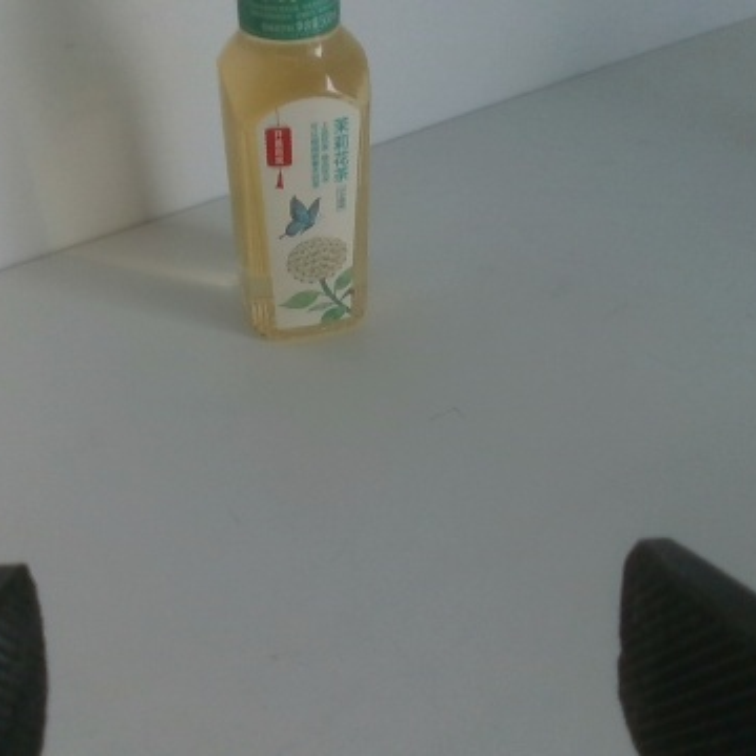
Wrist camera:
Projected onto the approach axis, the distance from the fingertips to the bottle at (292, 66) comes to 29.5 centimeters.
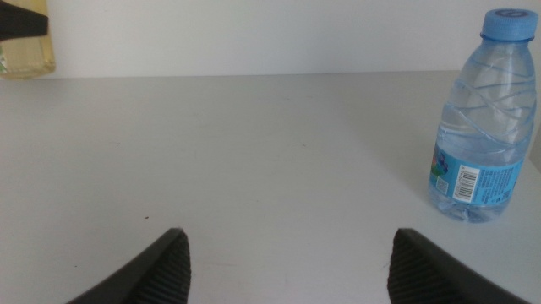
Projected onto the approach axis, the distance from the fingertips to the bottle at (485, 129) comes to 16.8 centimeters.
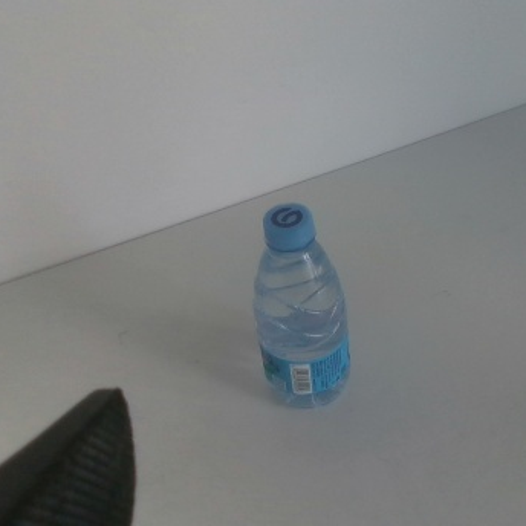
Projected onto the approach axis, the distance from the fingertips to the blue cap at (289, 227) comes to 29.9 centimeters.
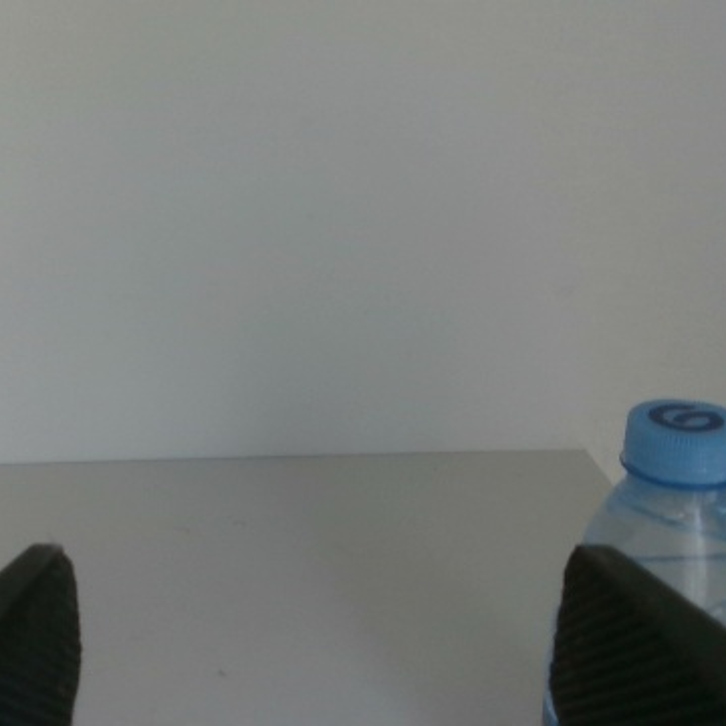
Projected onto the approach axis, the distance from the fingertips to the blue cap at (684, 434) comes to 12.2 centimeters.
